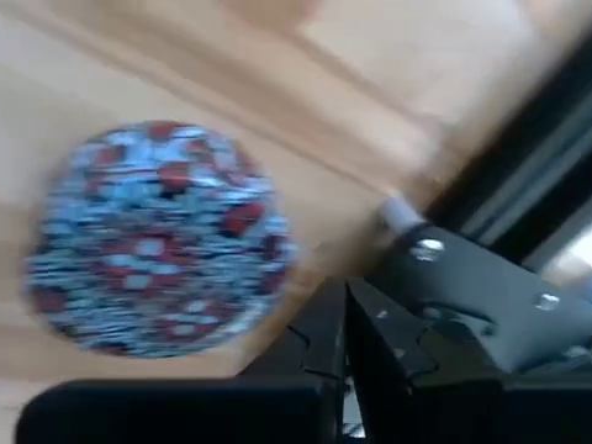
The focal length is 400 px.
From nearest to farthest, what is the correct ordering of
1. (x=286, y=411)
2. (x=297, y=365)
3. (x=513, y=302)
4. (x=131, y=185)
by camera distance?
1. (x=286, y=411)
2. (x=297, y=365)
3. (x=131, y=185)
4. (x=513, y=302)

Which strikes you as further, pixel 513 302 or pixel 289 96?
pixel 513 302

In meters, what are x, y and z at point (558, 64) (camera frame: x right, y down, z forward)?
(0.091, -0.055, 0.134)

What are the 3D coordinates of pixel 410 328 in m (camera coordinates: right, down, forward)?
(0.021, 0.020, 0.073)

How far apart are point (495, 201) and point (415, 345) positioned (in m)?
0.100

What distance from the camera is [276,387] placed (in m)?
0.034

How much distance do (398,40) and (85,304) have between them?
0.108 m

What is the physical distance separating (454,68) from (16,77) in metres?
0.118

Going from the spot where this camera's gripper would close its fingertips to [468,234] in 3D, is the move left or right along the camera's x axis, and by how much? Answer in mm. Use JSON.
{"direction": "right", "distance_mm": 51}

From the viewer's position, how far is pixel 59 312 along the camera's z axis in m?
0.096

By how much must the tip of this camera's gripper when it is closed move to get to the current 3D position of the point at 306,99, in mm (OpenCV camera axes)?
(-12, -55, 8)

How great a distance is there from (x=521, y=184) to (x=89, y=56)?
142mm

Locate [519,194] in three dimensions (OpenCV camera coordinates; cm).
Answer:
(8.5, -1.0, 14.7)

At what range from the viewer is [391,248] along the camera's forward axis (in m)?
0.147

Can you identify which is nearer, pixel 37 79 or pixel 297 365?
pixel 297 365

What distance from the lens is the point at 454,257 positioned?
0.492 feet

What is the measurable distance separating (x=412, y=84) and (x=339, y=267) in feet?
0.254

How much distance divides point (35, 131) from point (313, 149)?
75mm

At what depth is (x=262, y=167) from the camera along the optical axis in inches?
4.96

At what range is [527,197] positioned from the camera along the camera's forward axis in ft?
0.490

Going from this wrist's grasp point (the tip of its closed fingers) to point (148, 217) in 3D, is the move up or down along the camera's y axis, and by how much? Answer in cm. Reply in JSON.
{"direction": "up", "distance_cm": 2.0}

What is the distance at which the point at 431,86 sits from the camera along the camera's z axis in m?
0.126

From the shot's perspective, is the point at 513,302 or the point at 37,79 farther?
the point at 513,302

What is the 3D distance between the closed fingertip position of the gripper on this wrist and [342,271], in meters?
0.061

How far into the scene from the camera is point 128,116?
0.345ft

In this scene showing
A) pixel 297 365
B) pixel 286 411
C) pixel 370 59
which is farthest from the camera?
pixel 370 59

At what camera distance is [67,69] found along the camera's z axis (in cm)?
9.5
